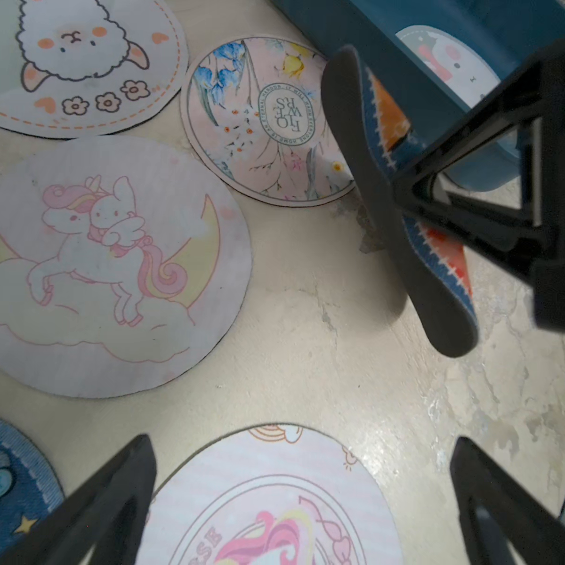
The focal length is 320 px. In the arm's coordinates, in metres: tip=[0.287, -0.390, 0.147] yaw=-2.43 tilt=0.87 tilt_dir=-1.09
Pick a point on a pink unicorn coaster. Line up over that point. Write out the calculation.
Pink unicorn coaster: at (274, 497)
Spot straight below the gripper: (262, 427)
Offset right in the picture ≈ 0.010 m
Offset up in the picture ≈ -0.038 m
Picture right, in the arm's axes = (cos(yaw), sin(yaw)) = (cos(-2.43), sin(-2.43)) = (-0.757, -0.653)
Picture up, in the arm's axes = (-sin(yaw), cos(yaw)) = (0.653, -0.757)
Move = offset right × picture right + offset up × picture up = 0.010 × (-0.757, -0.653) + (-0.038) × (0.653, -0.757) = (-0.032, 0.022) m
Target = tip + move = (0.287, -0.390) + (-0.032, 0.022) = (0.255, -0.368) m
Distance to move = √((-0.032)² + 0.022²) = 0.039 m
Lined up already (within 0.02 m)? 0.039 ≥ 0.02, so no
